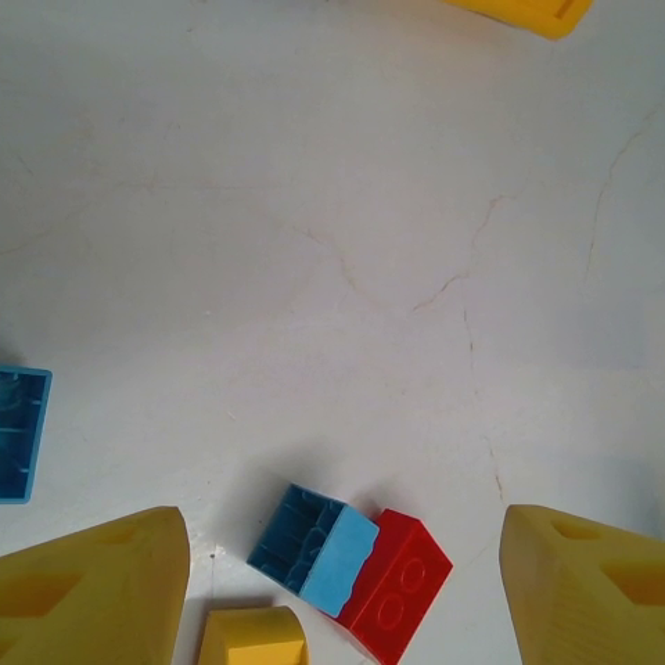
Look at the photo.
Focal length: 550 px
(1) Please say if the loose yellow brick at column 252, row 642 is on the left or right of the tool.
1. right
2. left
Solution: 2
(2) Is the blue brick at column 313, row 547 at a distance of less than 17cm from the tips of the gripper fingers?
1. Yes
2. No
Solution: 1
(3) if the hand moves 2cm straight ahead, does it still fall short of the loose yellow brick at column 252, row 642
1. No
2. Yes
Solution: 2
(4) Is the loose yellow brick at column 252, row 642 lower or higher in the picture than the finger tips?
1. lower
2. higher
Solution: 1
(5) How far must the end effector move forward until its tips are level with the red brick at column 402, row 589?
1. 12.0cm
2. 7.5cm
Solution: 2
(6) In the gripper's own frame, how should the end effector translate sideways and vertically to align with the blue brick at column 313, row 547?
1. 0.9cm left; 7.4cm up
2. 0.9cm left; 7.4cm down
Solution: 2
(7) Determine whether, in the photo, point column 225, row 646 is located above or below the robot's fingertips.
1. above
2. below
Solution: 2
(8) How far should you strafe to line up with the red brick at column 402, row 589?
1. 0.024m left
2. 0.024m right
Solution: 2
